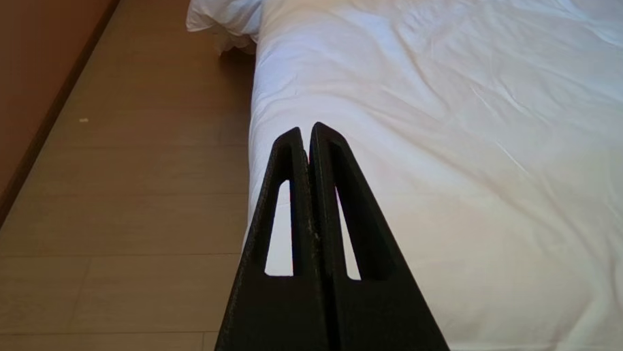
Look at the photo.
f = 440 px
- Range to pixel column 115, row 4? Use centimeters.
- 204.1 centimeters
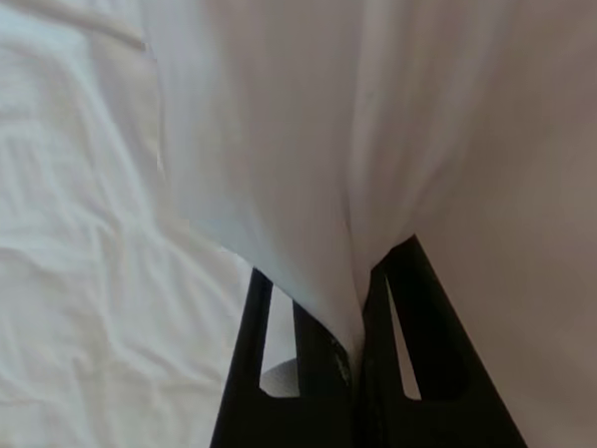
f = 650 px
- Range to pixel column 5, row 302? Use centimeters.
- 54.4 centimeters
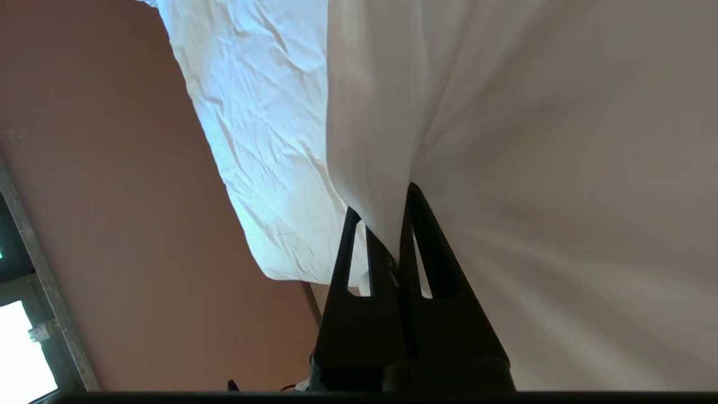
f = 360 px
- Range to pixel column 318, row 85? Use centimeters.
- 66.5 centimeters
